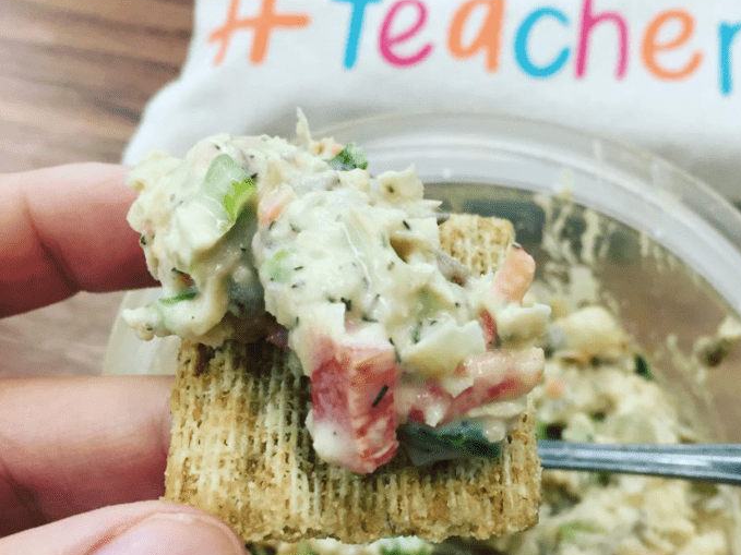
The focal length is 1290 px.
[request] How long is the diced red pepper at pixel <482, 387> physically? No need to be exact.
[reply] 0.02m.
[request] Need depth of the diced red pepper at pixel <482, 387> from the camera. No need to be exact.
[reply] 0.17m.
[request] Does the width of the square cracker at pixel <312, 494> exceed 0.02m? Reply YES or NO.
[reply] YES.
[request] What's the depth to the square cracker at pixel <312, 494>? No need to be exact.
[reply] 0.17m.
